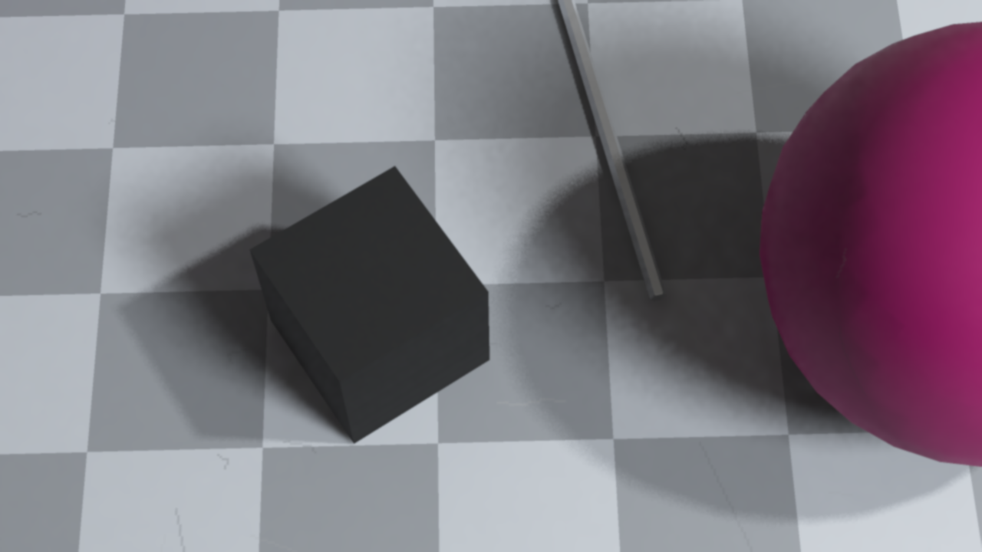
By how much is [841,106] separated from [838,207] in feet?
0.062

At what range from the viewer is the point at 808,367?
278 mm

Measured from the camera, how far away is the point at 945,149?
0.827ft

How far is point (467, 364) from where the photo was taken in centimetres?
31.0

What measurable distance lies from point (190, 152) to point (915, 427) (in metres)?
0.151

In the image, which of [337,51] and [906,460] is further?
[337,51]

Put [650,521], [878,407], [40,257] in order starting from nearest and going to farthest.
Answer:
1. [878,407]
2. [650,521]
3. [40,257]

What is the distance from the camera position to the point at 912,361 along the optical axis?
0.843ft

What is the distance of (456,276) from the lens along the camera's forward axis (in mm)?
289

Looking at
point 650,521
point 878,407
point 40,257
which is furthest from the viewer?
point 40,257

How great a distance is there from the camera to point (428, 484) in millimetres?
304

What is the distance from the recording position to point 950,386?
0.257 meters

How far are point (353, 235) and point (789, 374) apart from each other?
0.085 metres

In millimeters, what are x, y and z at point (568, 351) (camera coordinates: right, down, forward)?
(14, 14, 315)

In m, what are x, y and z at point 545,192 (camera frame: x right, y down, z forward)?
(0.011, -0.016, 0.330)

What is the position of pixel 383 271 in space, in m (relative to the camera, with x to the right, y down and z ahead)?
(-0.018, -0.001, 0.290)

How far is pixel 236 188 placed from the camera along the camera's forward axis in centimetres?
33.1

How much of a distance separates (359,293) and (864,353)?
0.278 feet

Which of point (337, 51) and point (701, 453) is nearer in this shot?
point (701, 453)

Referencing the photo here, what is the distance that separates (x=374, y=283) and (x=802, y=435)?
0.274 ft

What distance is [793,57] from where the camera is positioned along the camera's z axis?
1.126 ft

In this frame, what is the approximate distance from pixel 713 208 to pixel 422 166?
57 mm
